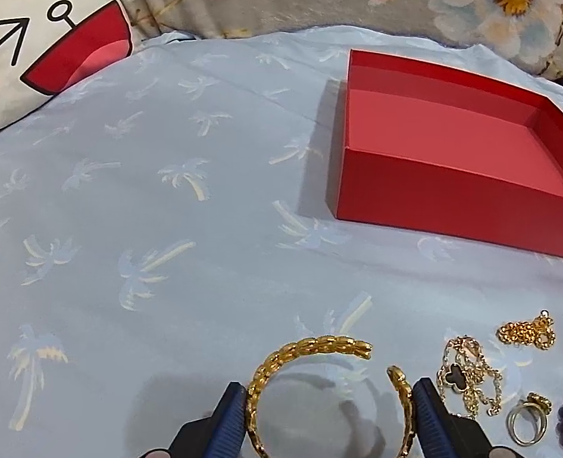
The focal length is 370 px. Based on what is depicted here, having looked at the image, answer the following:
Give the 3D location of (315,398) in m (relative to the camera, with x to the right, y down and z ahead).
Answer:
(0.013, 0.068, 0.136)

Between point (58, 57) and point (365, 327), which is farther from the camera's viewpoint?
point (58, 57)

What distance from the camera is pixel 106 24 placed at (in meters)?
0.426

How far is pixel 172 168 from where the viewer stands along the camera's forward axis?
26.5cm

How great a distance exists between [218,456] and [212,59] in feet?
1.479

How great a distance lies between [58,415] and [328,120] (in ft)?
0.993

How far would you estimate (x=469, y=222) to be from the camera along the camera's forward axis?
0.201 m

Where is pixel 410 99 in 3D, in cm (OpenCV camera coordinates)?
(13.8, -14.9, 37.5)

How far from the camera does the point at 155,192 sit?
242mm

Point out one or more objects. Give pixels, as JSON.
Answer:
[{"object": "gold bangle", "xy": [327, 417]}]

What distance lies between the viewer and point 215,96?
0.360 meters

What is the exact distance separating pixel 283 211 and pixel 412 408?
0.476ft

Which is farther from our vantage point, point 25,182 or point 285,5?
point 285,5

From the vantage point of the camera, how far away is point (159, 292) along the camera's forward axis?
0.581 feet

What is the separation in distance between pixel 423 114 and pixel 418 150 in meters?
0.084

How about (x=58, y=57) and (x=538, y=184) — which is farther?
(x=58, y=57)

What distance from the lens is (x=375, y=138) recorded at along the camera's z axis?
11.91 inches

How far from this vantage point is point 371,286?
181 millimetres
